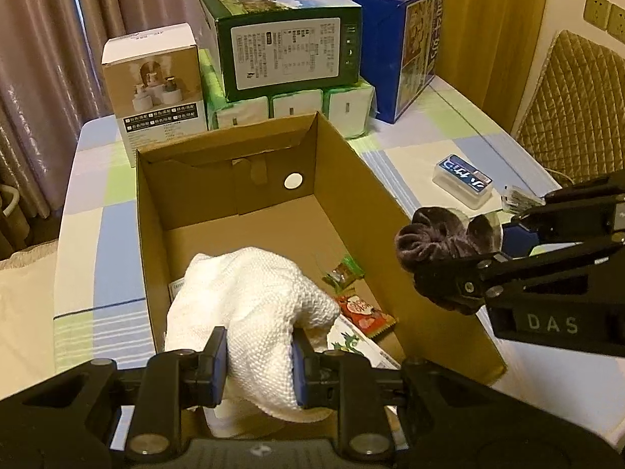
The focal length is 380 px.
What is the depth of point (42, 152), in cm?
143.4
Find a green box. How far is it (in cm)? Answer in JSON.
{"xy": [280, 34], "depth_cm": 44.0}
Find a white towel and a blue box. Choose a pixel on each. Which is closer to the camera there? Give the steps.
White towel: at (254, 291), depth ≈ 15.2 cm
Blue box: at (403, 11), depth ≈ 46.2 cm
Comparison: 15.2 < 46.2
Closer to the camera: white towel
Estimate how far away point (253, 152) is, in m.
0.42
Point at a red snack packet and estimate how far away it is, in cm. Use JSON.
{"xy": [372, 321], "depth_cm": 34.9}
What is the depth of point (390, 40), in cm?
51.0
